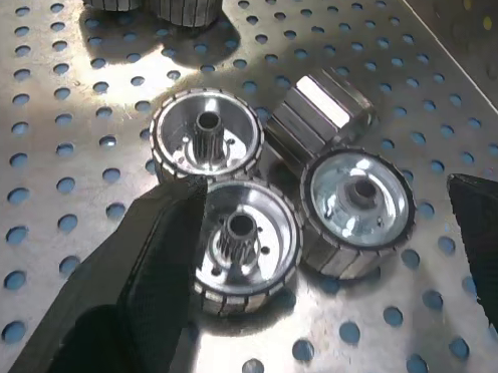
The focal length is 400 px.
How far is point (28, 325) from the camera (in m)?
0.11
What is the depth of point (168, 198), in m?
0.08
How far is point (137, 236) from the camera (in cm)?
7.0
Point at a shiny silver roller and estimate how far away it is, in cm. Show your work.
Pixel: (356, 201)
Edge pixels: (357, 149), (357, 277)
Size in the image = 277 - 149 = 128 px
Physical size ≈ 4.3 cm
Depth = focal length · physical size / size in the image = 400 · 4.3 / 128 = 13.4 cm
